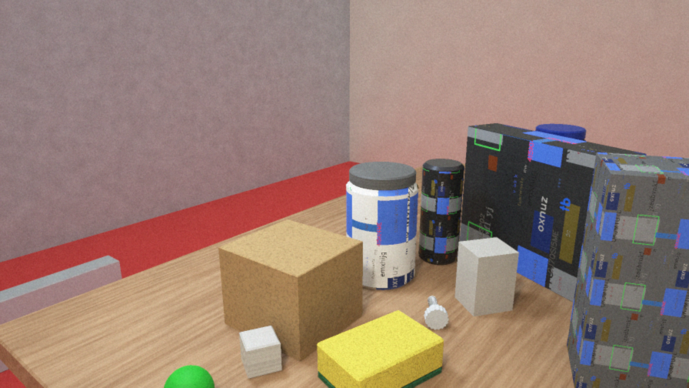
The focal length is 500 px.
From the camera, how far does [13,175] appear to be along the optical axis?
7.956 feet

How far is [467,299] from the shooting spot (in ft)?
1.820

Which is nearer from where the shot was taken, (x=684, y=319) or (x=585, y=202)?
(x=684, y=319)

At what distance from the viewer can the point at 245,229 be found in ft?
9.416

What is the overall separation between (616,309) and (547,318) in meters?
0.150

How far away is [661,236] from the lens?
0.371 meters

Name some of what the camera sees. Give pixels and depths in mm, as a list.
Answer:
- box (530, 198): 604 mm
- can (441, 211): 638 mm
- block (486, 275): 532 mm

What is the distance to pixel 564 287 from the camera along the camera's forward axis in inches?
22.78

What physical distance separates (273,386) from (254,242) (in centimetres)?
14.4

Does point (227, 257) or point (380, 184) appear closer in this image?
point (227, 257)

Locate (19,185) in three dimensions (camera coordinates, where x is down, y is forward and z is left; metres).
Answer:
(-0.040, 2.454, 1.590)

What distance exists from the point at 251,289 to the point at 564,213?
0.353 m

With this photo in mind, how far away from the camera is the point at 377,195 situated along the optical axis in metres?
0.560

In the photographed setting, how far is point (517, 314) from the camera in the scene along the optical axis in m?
0.548

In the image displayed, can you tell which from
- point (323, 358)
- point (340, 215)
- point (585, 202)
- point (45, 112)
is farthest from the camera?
point (45, 112)

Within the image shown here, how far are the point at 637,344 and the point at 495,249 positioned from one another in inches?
6.73

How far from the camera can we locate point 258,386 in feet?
1.433

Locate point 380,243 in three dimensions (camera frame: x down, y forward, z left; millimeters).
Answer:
(57, 576, -41)
